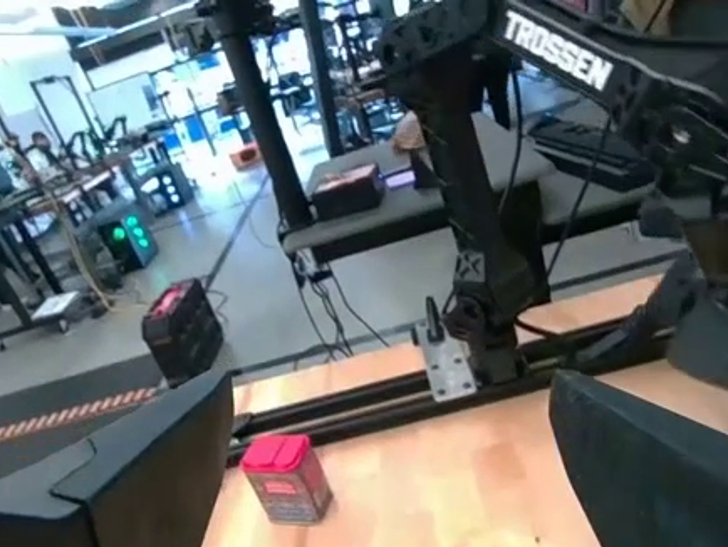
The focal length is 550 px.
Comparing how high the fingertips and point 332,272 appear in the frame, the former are lower.
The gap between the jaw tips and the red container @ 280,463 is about 17.2in.
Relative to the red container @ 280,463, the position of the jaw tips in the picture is higher.
